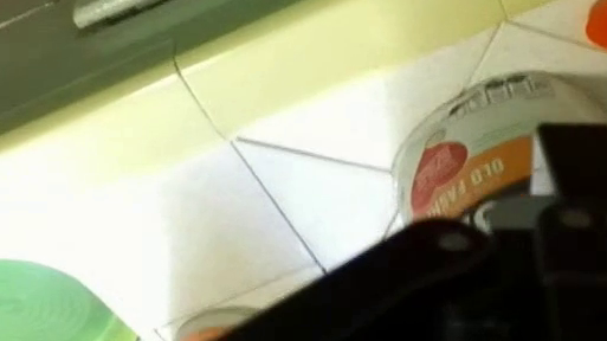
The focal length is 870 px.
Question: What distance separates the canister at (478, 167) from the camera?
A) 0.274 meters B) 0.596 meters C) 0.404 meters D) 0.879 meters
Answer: C

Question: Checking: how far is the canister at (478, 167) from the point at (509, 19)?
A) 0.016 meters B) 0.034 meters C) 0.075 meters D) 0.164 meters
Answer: C

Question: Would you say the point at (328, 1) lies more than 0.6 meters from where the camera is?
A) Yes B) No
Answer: B

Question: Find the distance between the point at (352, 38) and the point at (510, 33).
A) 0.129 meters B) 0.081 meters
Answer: B

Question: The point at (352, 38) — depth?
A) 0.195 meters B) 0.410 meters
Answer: B

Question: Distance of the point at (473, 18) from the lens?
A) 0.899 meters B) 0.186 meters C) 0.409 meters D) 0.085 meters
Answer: C

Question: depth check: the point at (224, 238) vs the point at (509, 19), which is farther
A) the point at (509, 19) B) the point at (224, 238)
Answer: B

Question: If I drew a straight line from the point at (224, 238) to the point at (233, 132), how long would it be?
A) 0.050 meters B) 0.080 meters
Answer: B

